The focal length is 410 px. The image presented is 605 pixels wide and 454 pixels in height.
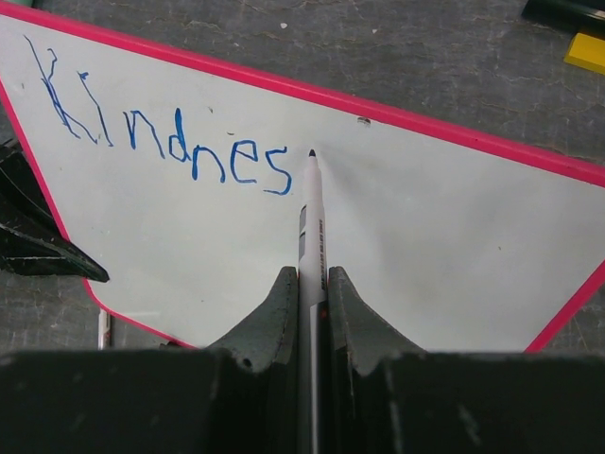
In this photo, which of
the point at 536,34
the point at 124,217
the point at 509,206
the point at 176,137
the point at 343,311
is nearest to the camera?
the point at 343,311

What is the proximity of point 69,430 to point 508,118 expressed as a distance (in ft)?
1.434

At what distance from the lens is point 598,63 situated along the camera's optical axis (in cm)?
37.2

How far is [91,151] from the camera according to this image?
262 millimetres

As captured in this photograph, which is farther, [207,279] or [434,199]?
[207,279]

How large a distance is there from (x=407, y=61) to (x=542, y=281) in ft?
0.981

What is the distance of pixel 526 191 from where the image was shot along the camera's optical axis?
0.166 meters

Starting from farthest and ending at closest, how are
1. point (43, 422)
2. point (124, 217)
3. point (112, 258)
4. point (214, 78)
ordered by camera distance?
point (112, 258) > point (124, 217) > point (214, 78) > point (43, 422)

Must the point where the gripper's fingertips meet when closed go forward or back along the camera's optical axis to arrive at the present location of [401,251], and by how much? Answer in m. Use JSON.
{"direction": "forward", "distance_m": 0.064}

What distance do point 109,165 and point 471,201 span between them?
0.712 ft

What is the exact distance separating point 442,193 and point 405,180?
0.059 ft

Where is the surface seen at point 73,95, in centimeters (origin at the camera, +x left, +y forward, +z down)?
(13.0, 23.6, -7.5)

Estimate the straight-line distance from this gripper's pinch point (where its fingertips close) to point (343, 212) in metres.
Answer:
0.070

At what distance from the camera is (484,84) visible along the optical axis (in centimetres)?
39.8

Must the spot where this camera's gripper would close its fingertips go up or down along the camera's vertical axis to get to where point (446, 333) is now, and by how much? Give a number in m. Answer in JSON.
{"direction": "down", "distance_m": 0.046}

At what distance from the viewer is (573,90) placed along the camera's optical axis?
0.382m

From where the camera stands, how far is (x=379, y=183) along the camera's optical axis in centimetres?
19.3

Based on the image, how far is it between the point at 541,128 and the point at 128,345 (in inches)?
18.17

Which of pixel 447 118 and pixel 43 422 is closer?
pixel 43 422

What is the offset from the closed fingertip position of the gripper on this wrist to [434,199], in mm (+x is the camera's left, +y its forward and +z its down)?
(-55, 36, -31)

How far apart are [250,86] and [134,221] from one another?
15.4 cm

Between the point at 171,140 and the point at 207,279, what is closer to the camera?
the point at 171,140

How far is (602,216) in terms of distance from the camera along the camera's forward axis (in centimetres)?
15.9

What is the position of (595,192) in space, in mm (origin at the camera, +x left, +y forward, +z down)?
(-116, 155, -14)

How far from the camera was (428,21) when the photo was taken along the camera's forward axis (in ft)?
1.367

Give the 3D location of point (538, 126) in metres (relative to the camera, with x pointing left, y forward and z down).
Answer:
(-0.228, 0.383, -0.097)

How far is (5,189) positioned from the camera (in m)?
0.326
